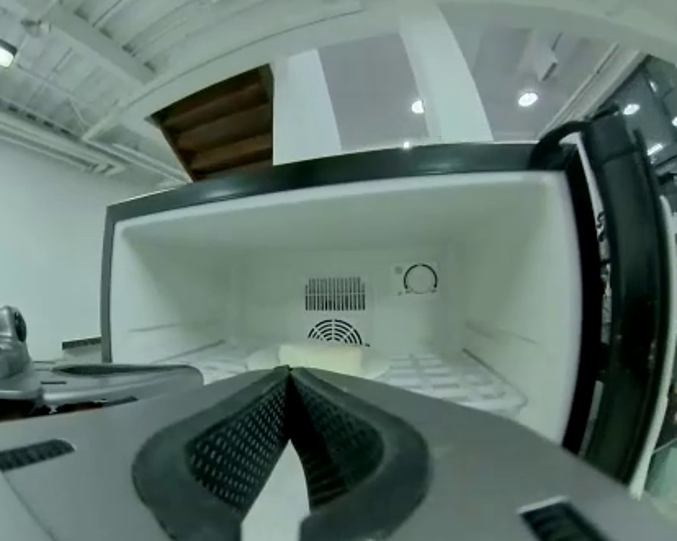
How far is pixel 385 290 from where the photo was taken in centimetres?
39.6

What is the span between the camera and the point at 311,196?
211 millimetres

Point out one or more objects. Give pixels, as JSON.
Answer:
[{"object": "fridge door", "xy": [618, 281]}]

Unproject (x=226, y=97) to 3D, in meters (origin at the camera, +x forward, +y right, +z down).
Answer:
(2.346, -1.280, -2.120)

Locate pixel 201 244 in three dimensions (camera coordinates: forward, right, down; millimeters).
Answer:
(329, -203, -37)

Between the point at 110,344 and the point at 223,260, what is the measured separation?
9.22 inches

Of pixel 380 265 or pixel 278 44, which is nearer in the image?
pixel 380 265

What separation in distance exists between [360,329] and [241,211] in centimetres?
26.4

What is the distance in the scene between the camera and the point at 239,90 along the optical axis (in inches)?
92.76

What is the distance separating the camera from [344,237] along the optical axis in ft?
1.095

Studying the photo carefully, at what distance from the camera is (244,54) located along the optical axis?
1.810 m

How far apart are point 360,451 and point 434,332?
34.4 centimetres

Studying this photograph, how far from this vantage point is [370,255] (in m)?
0.400

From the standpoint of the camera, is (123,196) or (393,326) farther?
(123,196)

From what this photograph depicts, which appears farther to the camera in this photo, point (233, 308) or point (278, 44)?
point (278, 44)

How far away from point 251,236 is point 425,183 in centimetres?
22.0

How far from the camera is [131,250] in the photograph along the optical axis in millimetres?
255

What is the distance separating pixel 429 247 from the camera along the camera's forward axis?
1.273 ft
